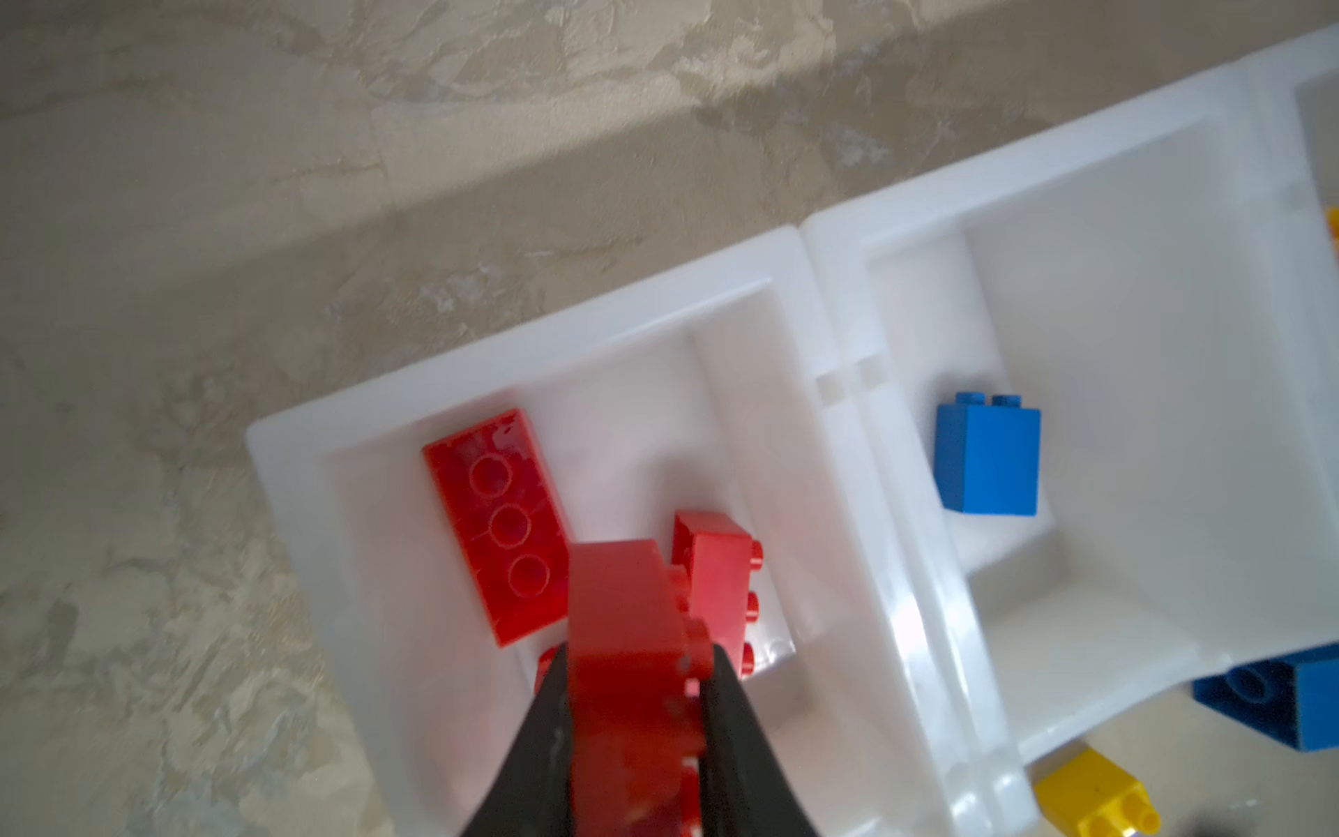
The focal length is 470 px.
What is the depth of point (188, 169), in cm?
15.7
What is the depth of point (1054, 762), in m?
0.198
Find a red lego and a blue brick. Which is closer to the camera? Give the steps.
Red lego: at (490, 475), depth ≈ 14.7 cm
Blue brick: at (987, 437), depth ≈ 17.3 cm
Comparison: 14.7 < 17.3
Closer: red lego
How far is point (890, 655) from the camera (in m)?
0.110
